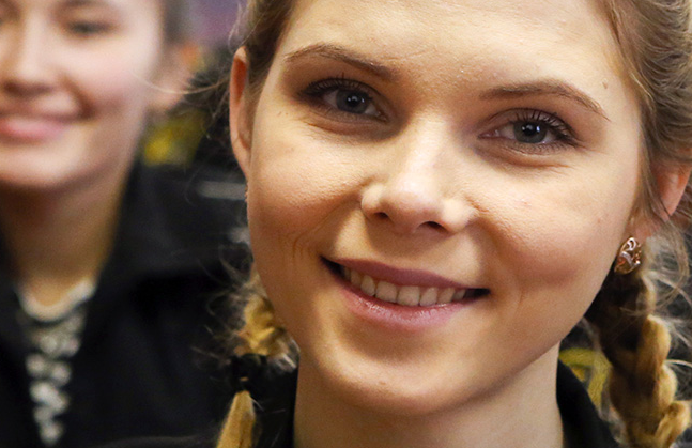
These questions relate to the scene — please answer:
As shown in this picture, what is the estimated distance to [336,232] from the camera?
1.20 meters

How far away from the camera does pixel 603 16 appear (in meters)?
1.24

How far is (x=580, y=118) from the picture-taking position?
1.21m

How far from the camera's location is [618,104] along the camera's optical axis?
1.24m

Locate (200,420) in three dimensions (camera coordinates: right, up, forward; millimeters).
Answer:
(-204, -276, 2204)

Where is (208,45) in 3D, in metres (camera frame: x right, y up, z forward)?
(-0.28, 0.36, 3.20)

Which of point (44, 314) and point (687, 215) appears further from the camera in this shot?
point (44, 314)

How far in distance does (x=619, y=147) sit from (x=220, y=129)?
2.05 ft

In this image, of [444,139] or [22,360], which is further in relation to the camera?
[22,360]

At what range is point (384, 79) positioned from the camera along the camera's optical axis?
1190 mm

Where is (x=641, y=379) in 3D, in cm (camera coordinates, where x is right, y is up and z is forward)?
(28, -14, 145)

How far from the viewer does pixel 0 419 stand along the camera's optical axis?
7.26 feet

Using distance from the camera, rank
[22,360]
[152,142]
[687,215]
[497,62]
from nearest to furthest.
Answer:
1. [497,62]
2. [687,215]
3. [22,360]
4. [152,142]

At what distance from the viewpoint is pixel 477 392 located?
1.23 metres

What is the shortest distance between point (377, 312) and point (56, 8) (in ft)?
3.79

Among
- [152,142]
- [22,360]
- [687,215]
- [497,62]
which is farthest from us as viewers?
[152,142]

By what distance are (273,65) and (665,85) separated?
1.09 ft

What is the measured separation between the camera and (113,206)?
2312 millimetres

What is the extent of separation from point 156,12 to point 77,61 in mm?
181

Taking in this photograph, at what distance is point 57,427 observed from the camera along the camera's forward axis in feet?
7.25

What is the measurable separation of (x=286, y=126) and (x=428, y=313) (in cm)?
19

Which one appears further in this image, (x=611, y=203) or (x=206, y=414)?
(x=206, y=414)

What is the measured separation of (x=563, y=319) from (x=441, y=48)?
9.4 inches
